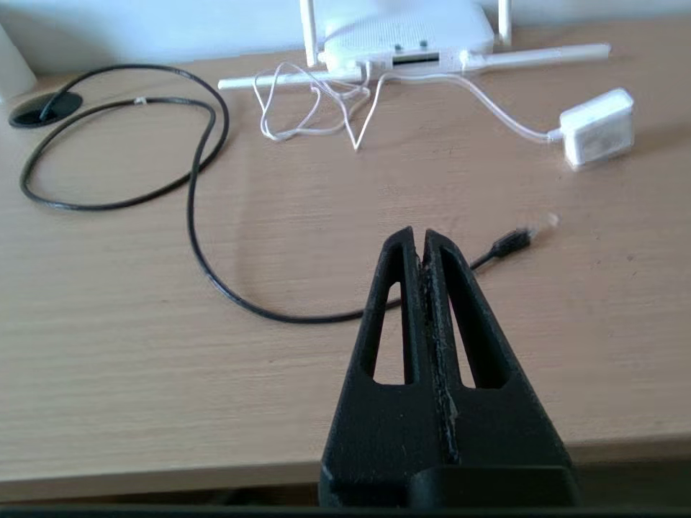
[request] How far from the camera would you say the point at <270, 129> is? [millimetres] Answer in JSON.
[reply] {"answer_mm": 532}
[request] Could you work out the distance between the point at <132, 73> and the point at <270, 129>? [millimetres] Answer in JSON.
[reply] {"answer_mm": 295}
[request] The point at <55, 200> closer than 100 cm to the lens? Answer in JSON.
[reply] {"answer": true}
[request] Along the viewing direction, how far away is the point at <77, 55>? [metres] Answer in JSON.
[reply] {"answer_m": 0.723}
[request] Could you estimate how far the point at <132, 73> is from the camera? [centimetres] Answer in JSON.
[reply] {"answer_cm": 68.9}
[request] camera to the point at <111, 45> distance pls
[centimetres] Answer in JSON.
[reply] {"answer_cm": 70.7}
